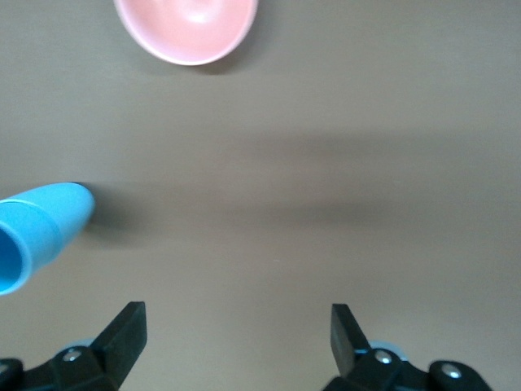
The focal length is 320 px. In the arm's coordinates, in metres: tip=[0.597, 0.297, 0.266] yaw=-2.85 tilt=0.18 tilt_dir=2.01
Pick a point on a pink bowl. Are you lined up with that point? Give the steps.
Pink bowl: at (186, 28)
Where the gripper would land: (247, 182)
Gap right in the picture ~ -0.063 m
Gap up in the picture ~ 0.183 m
Picture right, in the arm's axes = (cos(yaw), sin(yaw)) = (cos(-2.85), sin(-2.85)) = (-0.958, -0.287)
Picture up, in the arm's axes = (-sin(yaw), cos(yaw)) = (0.287, -0.958)
Move = gap right * picture right + gap up * picture up = -0.063 * (-0.958, -0.287) + 0.183 * (0.287, -0.958) = (0.113, -0.157) m
New position = tip + move = (0.597, 0.297) + (0.113, -0.157) = (0.710, 0.140) m
Length of the move = sqrt(0.113**2 + (-0.157)**2) = 0.193 m
Lined up (within 0.02 m)? 0.193 >= 0.02, so no
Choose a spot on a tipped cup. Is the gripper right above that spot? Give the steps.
Tipped cup: at (41, 231)
Where the gripper would land: (247, 182)
Gap right in the picture ~ -0.199 m
Gap up in the picture ~ -0.015 m
Picture right, in the arm's axes = (cos(yaw), sin(yaw)) = (cos(-2.85), sin(-2.85)) = (-0.958, -0.287)
Picture up, in the arm's axes = (-sin(yaw), cos(yaw)) = (0.287, -0.958)
Move = gap right * picture right + gap up * picture up = -0.199 * (-0.958, -0.287) + (-0.015) * (0.287, -0.958) = (0.186, 0.071) m
New position = tip + move = (0.597, 0.297) + (0.186, 0.071) = (0.783, 0.368) m
Length of the move = sqrt(0.186**2 + 0.071**2) = 0.199 m
Lined up (within 0.02 m)? 0.199 >= 0.02, so no
